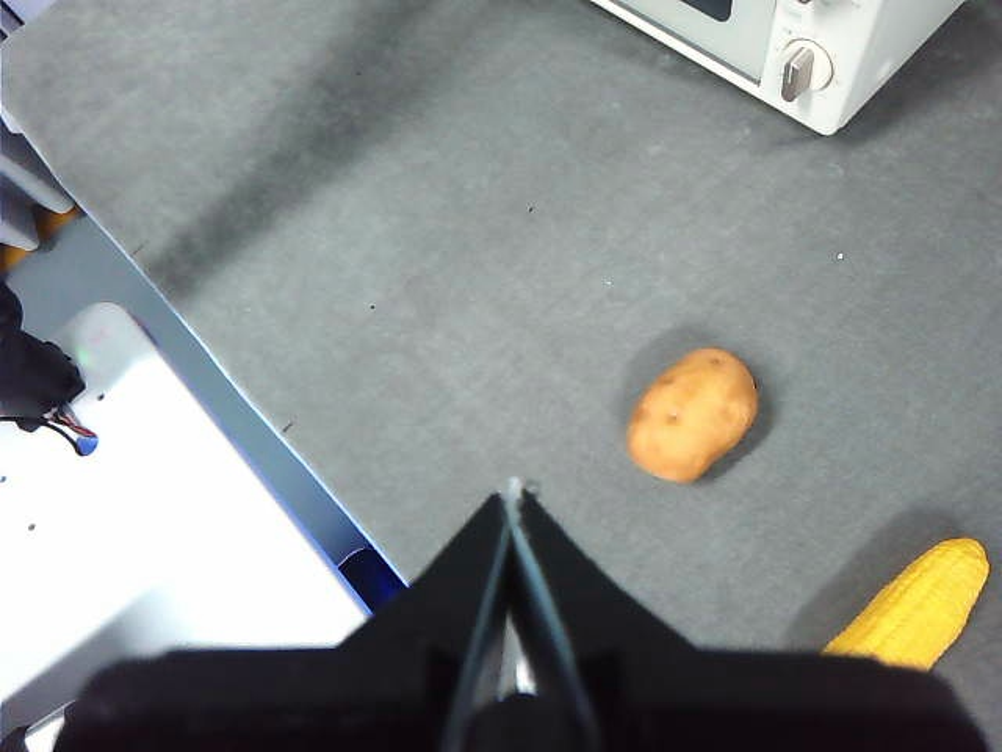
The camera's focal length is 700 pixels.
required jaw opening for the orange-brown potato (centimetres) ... 6
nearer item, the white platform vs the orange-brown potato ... orange-brown potato
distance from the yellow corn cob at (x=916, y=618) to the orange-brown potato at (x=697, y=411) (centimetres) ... 15
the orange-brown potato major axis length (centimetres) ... 9
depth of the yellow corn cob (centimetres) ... 37
